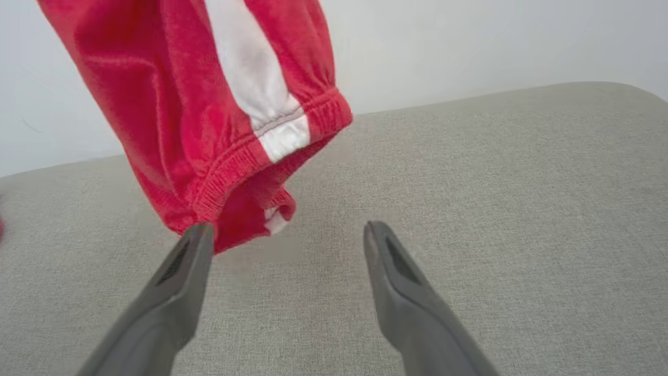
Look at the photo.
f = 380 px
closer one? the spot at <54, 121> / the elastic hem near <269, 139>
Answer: The elastic hem near <269, 139>.
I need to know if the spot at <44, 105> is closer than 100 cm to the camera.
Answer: yes
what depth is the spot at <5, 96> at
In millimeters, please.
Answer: The camera is 664 mm from the spot at <5, 96>.
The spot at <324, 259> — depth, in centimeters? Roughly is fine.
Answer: Maybe 31 cm.
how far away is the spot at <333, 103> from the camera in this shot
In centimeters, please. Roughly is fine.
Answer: The spot at <333, 103> sits about 15 cm away.
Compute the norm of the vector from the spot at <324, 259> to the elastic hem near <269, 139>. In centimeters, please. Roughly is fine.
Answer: roughly 19 cm
